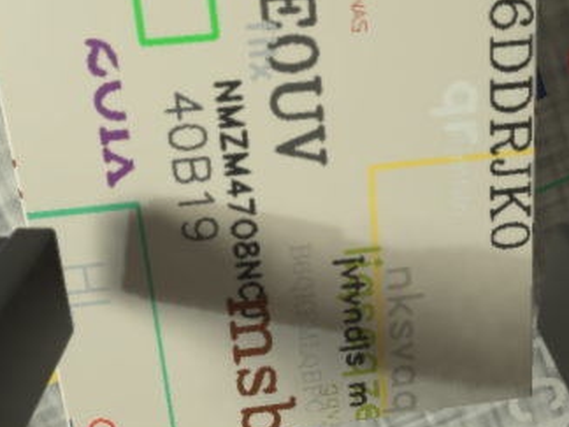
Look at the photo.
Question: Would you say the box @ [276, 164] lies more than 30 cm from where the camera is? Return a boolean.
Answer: false

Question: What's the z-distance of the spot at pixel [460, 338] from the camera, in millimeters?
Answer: I'd say 135 mm.

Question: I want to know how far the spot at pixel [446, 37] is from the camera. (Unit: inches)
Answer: 4.4 in from the camera.

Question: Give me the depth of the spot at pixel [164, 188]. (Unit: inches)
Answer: Maybe 4.7 in.

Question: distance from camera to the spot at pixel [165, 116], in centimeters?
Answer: I'd estimate 11.5 cm.

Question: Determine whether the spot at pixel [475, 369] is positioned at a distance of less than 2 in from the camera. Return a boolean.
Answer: false

